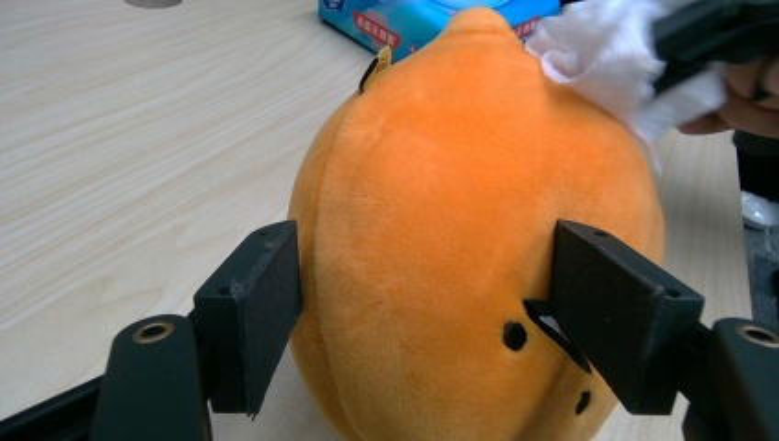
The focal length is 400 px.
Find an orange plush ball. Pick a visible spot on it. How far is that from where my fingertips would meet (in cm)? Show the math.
Where the fingertips would meet: pixel (423, 247), depth ≈ 11.4 cm
Orange plush ball: pixel (463, 155), depth ≈ 10.8 cm
Ahead = object depth - fingertip depth = 10.8 - 11.4 = -0.6 cm
Right of the fingertips ≈ 1.1 cm
Down from the fingertips ≈ -2.5 cm
Straight-line distance = √(ahead² + right² + down²) = √((-0.6)² + 1.1² + (-2.5)²) = 2.8 cm
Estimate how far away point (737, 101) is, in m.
0.179
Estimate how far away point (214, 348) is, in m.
0.064
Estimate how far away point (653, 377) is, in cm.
6.7
